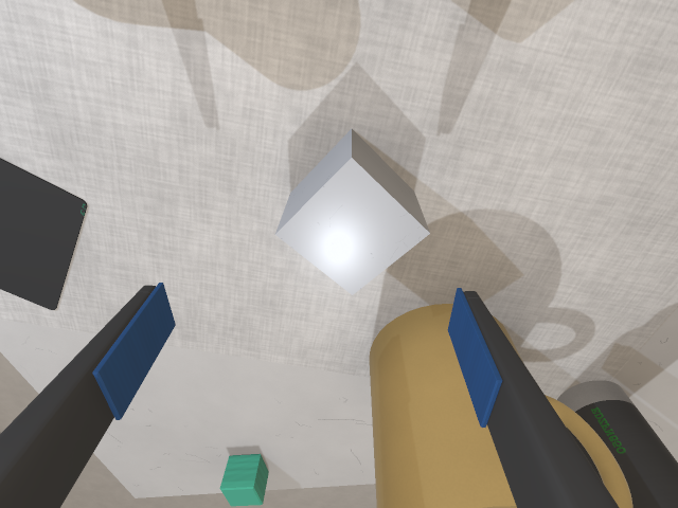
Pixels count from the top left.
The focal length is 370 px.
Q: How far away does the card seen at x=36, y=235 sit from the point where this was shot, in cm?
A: 19.5 cm.
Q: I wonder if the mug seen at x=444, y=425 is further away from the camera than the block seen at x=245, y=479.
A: No.
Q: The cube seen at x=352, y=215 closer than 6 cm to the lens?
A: No.
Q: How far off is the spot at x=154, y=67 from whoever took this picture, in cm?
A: 15.1 cm.
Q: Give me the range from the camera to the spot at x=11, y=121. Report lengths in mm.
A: 165 mm.
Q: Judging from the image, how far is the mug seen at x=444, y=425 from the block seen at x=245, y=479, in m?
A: 0.203 m.
